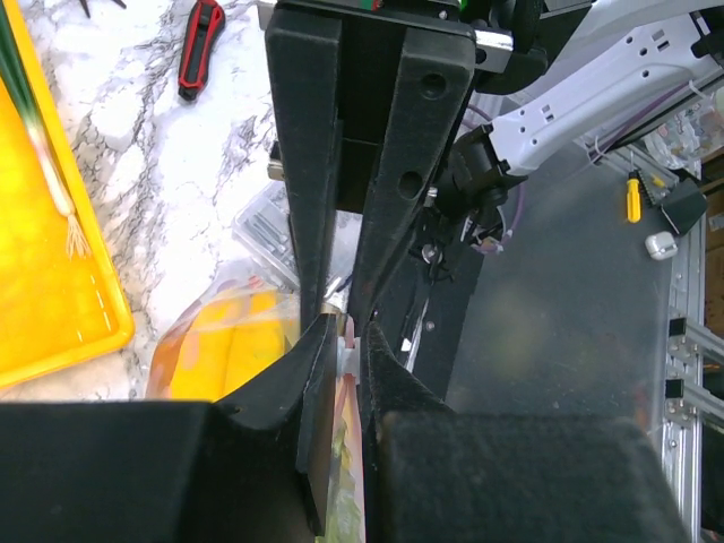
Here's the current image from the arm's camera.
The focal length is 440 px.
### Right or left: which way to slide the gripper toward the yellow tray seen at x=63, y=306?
left

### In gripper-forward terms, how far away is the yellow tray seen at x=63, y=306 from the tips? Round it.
about 17 cm

